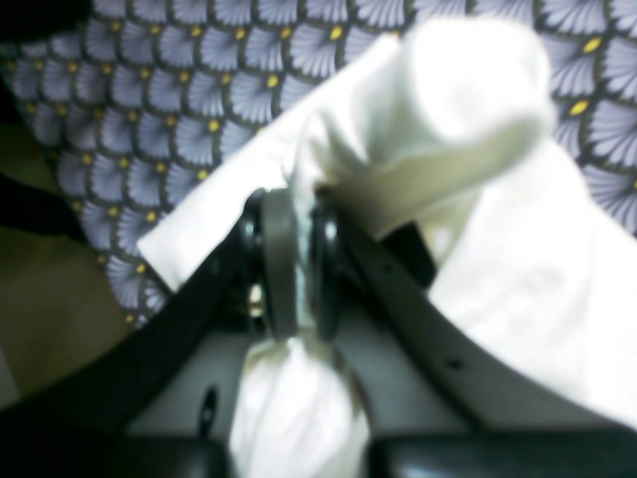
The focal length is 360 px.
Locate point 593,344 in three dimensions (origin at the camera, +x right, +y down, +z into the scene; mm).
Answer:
(96, 37, 130)

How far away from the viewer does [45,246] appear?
111.2 cm

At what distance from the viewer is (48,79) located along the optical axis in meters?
0.224

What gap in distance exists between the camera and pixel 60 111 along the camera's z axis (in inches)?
8.59

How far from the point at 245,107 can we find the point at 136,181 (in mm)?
75

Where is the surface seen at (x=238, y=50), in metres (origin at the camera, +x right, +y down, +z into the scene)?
(-0.043, -0.100, 0.192)

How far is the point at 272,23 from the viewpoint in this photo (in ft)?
0.617

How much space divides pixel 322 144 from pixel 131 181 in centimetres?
13.6

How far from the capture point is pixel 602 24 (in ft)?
0.497

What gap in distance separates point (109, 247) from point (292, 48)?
0.147 m

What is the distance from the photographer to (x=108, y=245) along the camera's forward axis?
199 mm

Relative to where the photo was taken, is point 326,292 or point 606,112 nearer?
point 326,292

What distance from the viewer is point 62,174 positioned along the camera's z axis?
213mm

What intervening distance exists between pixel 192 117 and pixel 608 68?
0.191m

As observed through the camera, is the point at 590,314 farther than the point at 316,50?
No

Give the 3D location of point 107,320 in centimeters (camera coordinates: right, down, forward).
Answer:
(-63.0, 24.2, 105.1)

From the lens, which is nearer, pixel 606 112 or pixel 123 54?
pixel 606 112

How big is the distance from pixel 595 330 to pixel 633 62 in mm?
107

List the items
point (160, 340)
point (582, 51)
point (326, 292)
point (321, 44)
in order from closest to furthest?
point (160, 340) → point (326, 292) → point (582, 51) → point (321, 44)

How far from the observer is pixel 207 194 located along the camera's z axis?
0.175m

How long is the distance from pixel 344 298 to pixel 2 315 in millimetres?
1485

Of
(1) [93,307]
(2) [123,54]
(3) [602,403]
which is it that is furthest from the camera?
(1) [93,307]

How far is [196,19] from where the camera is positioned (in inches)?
7.89
